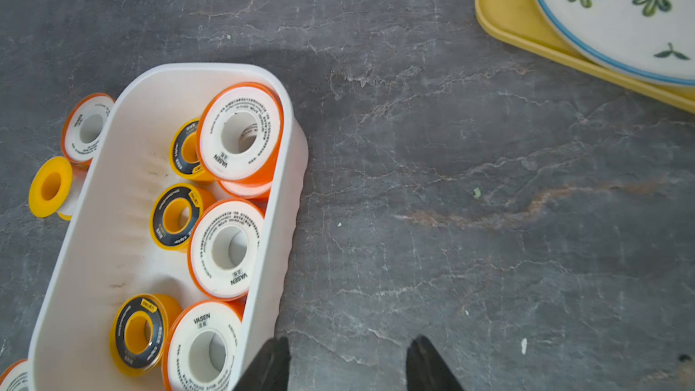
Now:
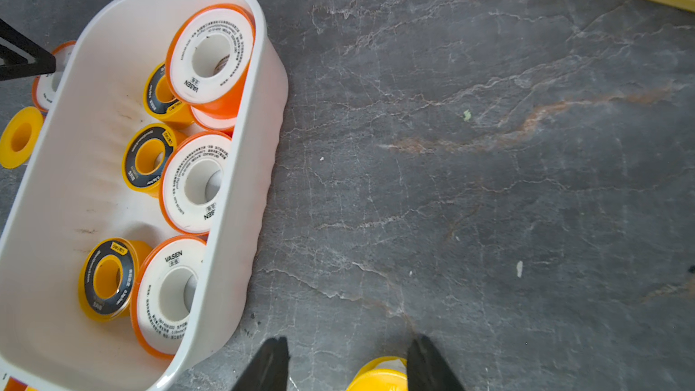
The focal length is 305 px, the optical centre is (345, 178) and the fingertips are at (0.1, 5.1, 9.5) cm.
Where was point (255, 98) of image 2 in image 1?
[284, 183]
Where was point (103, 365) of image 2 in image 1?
out of view
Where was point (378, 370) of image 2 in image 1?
out of view
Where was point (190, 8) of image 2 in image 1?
[219, 84]
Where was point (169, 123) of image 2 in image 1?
[194, 182]
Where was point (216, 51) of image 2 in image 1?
[241, 124]
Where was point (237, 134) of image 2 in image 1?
[270, 214]
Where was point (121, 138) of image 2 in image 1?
[149, 194]
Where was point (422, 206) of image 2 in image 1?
[434, 278]
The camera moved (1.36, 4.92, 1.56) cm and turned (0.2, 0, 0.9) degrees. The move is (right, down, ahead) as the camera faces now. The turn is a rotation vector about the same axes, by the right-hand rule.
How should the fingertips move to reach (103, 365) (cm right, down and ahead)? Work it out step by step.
Same point in image 1: out of view, so can't triangulate
Estimated depth ≈ 19.7 cm
Right of the camera ≈ -15.7 cm
Down from the camera ≈ 11.3 cm
From the fingertips = (right, down, depth) - fingertips = (-15.7, 11.3, 19.7) - (0.1, 5.1, 9.5) = (-15.8, 6.2, 10.2) cm
Between the fingers? no
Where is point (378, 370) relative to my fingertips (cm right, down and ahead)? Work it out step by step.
Same point in image 1: out of view, so can't triangulate
Estimated depth ≈ 16.1 cm
Right of the camera ≈ 1.8 cm
Down from the camera ≈ 9.5 cm
From the fingertips = (right, down, depth) - fingertips = (1.8, 9.5, 16.1) - (0.1, 5.1, 9.5) = (1.7, 4.4, 6.6) cm
Between the fingers? no
